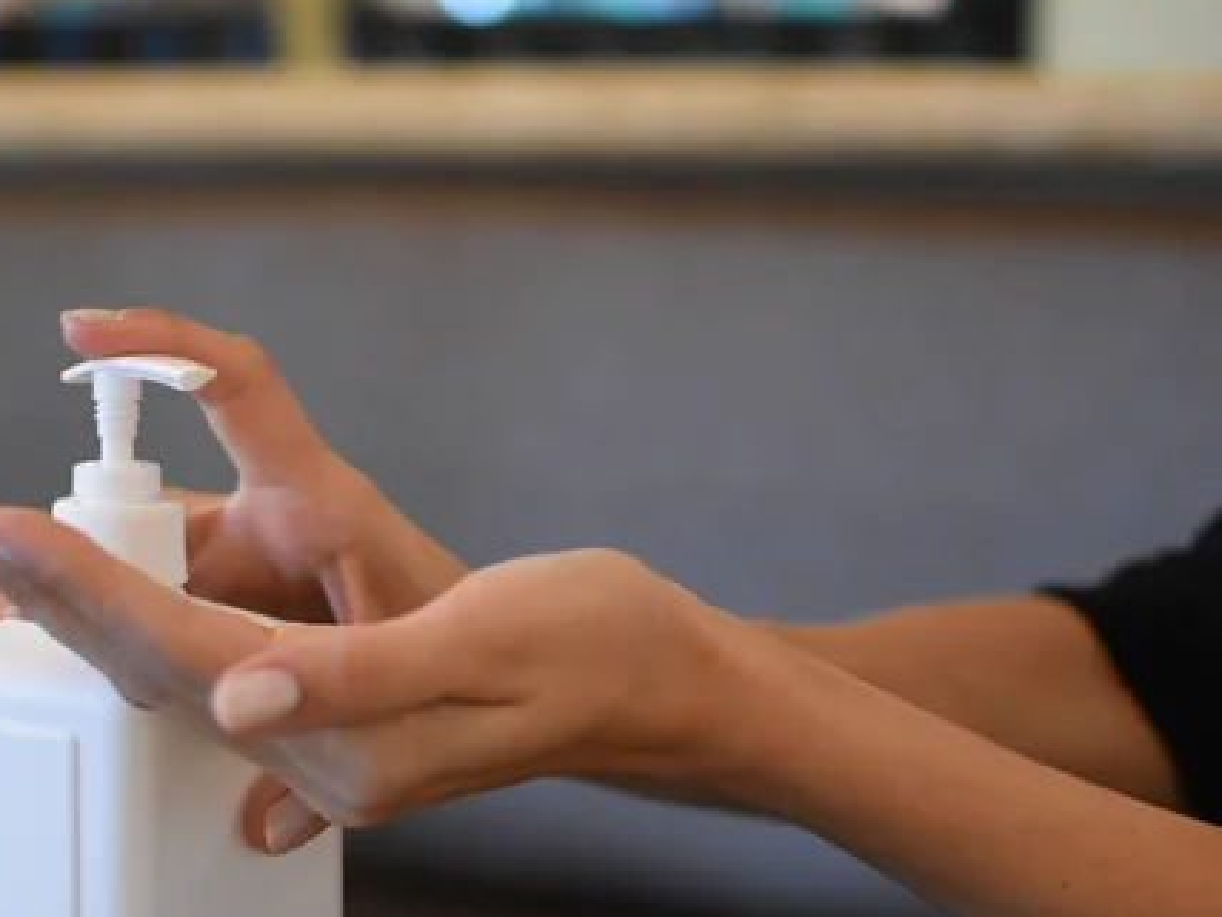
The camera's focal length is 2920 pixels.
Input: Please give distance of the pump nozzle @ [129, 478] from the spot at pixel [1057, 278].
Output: 45.2 centimetres or so.
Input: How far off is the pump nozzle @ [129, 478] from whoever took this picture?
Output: Its depth is about 68.8 centimetres.
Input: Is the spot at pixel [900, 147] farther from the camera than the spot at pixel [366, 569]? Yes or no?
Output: Yes.
